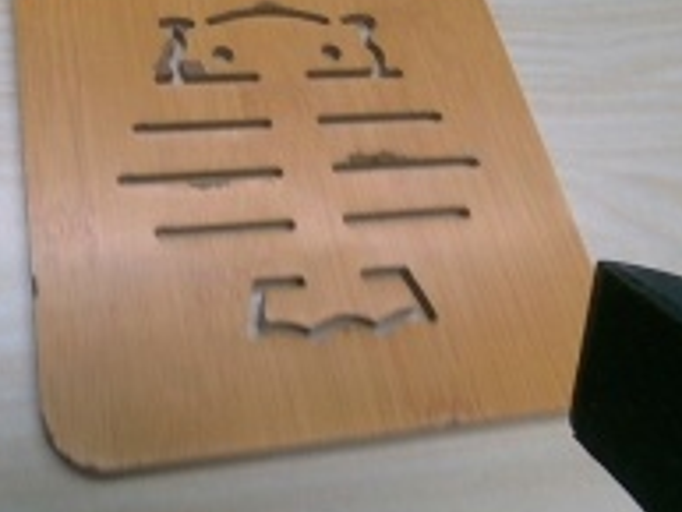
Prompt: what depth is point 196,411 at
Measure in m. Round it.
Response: 0.16

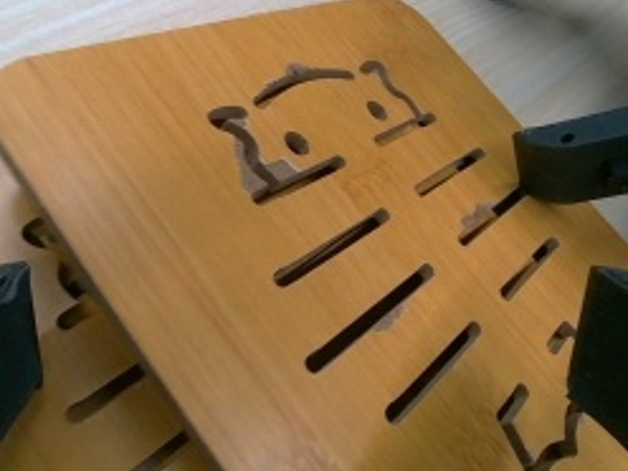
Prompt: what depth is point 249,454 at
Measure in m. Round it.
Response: 0.08

